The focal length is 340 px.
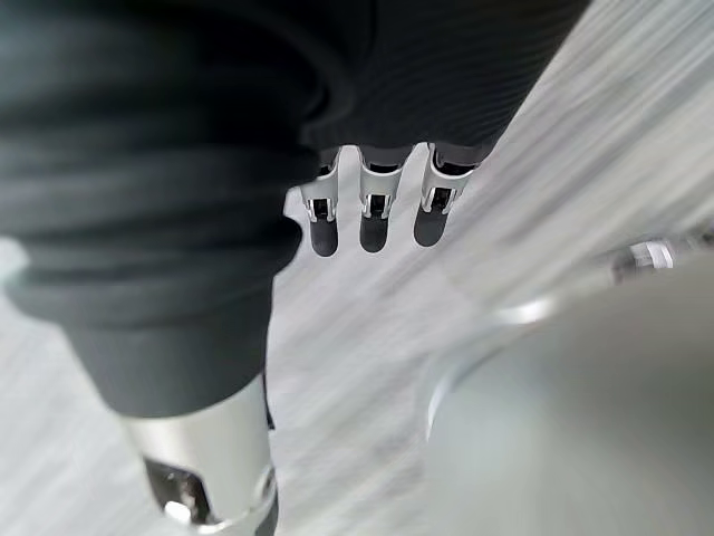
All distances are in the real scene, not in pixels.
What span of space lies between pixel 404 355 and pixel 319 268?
252 millimetres

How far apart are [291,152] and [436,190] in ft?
0.338

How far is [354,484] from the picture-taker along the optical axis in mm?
619

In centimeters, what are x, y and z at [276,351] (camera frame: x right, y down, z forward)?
(-15.9, 15.3, 73.4)

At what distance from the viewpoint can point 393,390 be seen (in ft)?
1.998

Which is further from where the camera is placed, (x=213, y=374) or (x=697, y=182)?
(x=697, y=182)

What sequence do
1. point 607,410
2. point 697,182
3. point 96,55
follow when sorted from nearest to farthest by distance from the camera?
point 96,55, point 607,410, point 697,182

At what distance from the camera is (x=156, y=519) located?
82.6cm

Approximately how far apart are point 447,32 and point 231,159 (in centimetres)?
4.2

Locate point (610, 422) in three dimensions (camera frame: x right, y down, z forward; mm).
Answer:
(152, 82, 195)

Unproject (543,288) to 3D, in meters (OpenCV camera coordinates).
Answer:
(0.305, 0.012, 0.530)

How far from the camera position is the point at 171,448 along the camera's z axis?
0.201 feet

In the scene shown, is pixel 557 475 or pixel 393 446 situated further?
pixel 393 446

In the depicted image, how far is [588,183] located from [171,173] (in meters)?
0.632

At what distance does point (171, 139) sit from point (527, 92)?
0.262 ft

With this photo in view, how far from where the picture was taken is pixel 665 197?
0.480m

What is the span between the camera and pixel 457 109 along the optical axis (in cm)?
7.5

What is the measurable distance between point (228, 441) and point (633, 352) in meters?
0.244

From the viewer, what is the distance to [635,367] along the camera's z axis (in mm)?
201

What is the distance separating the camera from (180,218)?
0.049 meters

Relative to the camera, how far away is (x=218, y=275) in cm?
5.6

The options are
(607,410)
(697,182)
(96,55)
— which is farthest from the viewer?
(697,182)

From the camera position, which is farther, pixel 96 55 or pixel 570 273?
pixel 570 273
